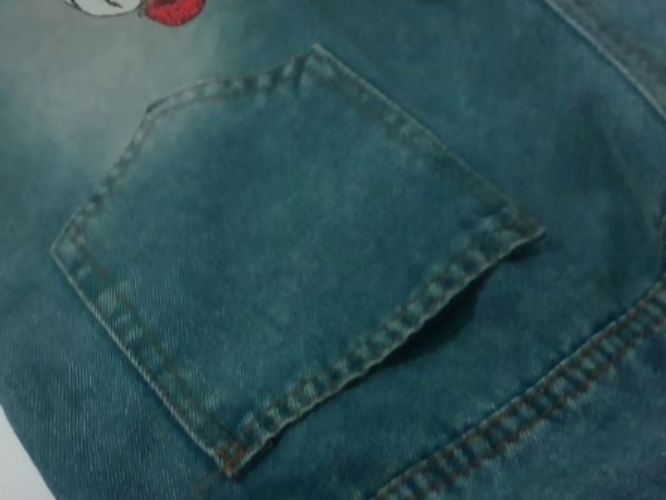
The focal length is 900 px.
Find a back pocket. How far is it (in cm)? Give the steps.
Position in the image: (283, 235)
Edge pixels: (120, 349), (413, 119)
Span in the image = sqrt((413 - 120)^2 + (349 - 119)^2) = 372 px
Actual span: about 12.5 cm
Distance from the camera = focal length * actual span / span in the image = 900 * 12.5 / 372 = 30.2 cm
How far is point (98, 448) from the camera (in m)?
0.263
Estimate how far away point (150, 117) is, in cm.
34.1
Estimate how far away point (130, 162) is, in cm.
32.9
